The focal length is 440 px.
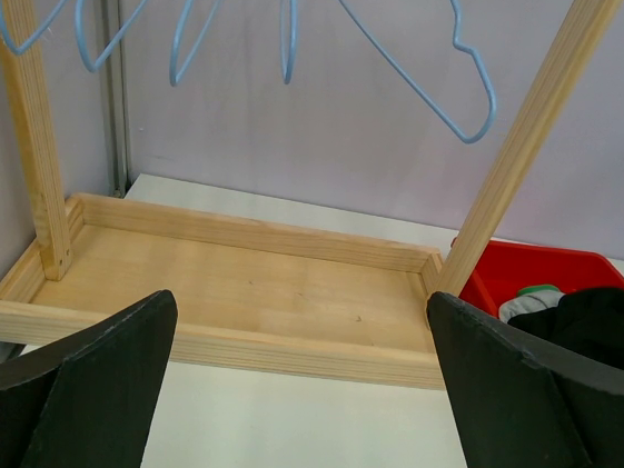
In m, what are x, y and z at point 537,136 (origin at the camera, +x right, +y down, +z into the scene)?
(0.235, -0.102, 0.452)

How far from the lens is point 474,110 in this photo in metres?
0.723

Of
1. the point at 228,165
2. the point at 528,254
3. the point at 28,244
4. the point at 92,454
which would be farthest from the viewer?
the point at 228,165

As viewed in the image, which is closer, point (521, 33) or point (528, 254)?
point (521, 33)

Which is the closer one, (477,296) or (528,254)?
(477,296)

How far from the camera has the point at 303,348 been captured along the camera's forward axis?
49.2cm

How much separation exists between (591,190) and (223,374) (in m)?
0.748

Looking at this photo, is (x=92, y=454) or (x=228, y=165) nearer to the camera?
(x=92, y=454)

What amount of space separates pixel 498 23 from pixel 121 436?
0.722 m

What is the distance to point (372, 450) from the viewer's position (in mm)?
459

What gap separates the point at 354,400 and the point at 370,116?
1.497ft

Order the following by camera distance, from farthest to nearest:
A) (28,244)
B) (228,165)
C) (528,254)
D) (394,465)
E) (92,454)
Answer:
1. (228,165)
2. (528,254)
3. (28,244)
4. (394,465)
5. (92,454)

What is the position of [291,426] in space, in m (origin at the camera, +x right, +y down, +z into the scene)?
(-0.022, 0.209, 0.463)

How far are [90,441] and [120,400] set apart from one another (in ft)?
0.048

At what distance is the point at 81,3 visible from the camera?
1.851ft

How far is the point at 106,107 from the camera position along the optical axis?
69.6 centimetres

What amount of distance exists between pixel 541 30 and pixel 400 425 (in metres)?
0.595

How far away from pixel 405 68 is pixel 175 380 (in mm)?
556

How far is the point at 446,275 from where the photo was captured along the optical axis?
596 mm

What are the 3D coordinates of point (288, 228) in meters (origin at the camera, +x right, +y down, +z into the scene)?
(-0.036, -0.008, 0.669)

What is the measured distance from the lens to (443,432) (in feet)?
1.619

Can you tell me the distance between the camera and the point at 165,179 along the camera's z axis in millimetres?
797

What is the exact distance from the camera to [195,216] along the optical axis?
650mm
